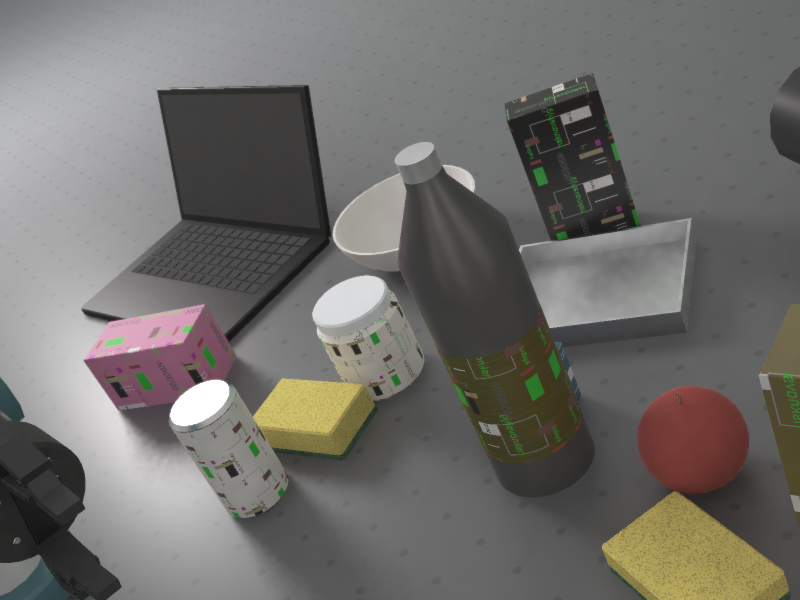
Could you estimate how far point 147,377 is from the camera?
1220 millimetres

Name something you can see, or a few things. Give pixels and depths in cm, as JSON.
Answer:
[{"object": "laptop", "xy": [230, 206], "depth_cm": 150.5}, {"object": "sponge", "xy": [315, 417], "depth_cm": 105.3}]

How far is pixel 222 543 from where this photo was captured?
3.332ft

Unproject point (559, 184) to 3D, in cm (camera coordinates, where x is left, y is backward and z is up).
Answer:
(-16.3, -112.8, 11.8)

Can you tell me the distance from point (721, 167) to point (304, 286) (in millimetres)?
499

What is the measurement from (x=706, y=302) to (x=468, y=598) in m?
0.37

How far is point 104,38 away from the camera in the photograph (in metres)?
2.63

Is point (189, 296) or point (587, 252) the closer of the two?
point (587, 252)

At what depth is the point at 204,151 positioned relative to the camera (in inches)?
59.33

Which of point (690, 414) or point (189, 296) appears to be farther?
point (189, 296)

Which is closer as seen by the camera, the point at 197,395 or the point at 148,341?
the point at 197,395

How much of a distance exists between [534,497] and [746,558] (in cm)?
20.3

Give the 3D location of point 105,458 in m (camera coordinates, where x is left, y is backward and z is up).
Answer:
(0.320, -1.200, -0.172)

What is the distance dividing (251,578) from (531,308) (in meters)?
0.35

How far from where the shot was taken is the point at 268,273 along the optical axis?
1367 mm

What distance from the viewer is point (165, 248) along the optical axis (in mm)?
1538

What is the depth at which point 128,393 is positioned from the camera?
4.082 ft

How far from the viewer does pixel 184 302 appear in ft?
4.56
